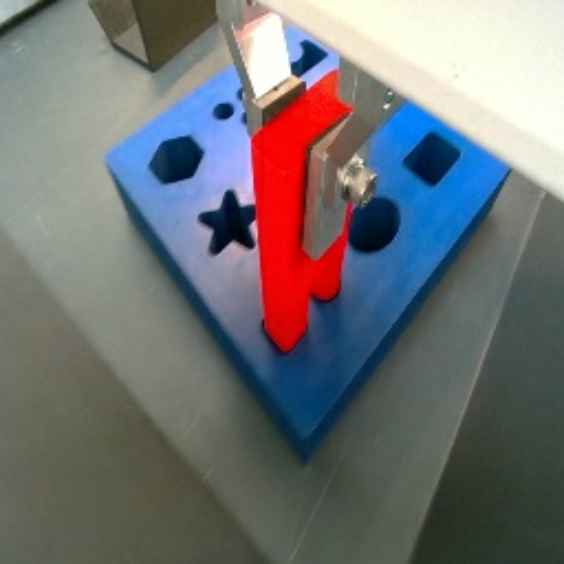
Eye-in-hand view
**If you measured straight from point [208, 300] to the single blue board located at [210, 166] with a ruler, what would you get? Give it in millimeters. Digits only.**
91

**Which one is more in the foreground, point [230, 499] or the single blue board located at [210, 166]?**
point [230, 499]

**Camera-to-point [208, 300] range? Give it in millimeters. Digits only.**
214

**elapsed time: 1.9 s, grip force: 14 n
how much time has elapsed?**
1.9 s have elapsed.

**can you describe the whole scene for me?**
a metal gripper is holding a tall red piece whose lower end is at an opening in a thick blue block. the block has other holes too, including a star, a hexagon, a circle and a square with rounded corners. it sits on a grey surface, with part of a brownish, open-looking object behind it and a pale panel across the top right.

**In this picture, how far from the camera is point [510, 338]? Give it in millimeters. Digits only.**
229

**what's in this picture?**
a metal gripper is holding a red piece at a blue block with differently shaped holes in it.

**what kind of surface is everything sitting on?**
it's all on a plain, smooth grey surface.

